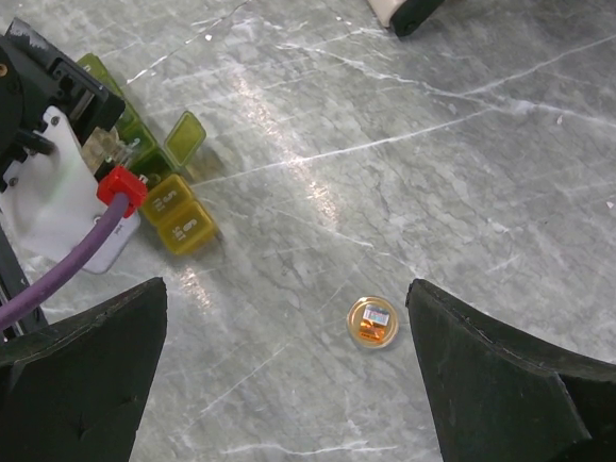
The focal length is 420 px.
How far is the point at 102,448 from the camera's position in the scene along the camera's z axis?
3.98 inches

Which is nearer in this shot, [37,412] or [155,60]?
[37,412]

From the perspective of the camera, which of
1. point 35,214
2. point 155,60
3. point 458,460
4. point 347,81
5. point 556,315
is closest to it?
point 458,460

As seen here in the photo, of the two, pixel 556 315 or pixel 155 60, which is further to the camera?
pixel 155 60

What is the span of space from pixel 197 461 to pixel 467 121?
13.63 inches

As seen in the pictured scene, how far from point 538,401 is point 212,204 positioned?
317mm

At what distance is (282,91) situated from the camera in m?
0.371

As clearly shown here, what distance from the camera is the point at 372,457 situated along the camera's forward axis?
304 mm

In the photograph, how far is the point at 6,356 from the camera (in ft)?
0.263

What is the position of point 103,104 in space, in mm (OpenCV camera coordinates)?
(-115, -71, 234)

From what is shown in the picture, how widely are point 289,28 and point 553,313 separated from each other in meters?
0.325

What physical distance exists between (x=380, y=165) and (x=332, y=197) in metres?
0.048

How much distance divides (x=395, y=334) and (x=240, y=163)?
190mm

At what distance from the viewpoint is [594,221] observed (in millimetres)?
321

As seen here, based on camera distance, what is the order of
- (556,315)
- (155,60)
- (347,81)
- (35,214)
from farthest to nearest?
1. (155,60)
2. (347,81)
3. (556,315)
4. (35,214)

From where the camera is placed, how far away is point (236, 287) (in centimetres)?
34.0

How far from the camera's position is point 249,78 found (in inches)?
14.86

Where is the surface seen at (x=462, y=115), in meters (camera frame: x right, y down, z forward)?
(0.128, -0.096, 0.349)

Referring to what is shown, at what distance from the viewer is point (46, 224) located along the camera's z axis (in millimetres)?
198

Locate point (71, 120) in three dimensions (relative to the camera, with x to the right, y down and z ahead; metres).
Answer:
(-0.131, -0.061, 0.229)

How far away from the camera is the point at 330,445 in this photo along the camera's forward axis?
0.309 metres

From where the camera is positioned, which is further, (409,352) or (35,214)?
(409,352)

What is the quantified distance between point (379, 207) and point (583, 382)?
0.284 m
